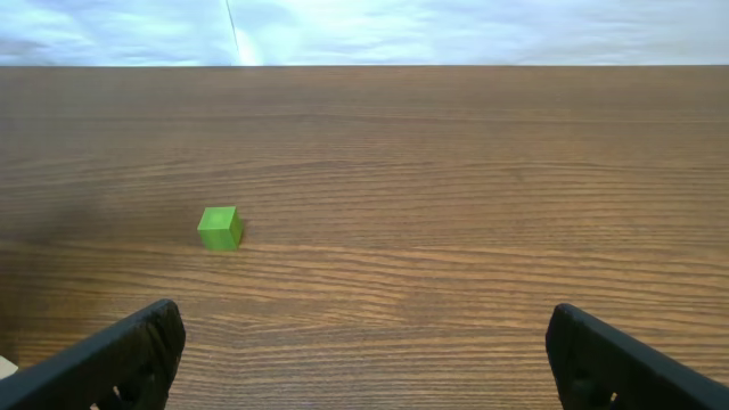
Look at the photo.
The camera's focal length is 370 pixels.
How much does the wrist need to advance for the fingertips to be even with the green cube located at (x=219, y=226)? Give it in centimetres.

19.0 centimeters.

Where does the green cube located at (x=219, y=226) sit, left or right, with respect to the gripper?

Left.

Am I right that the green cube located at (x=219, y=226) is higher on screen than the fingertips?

Yes.

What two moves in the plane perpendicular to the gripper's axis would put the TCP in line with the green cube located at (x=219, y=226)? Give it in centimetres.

Left 12.3 centimeters, down 8.5 centimeters.

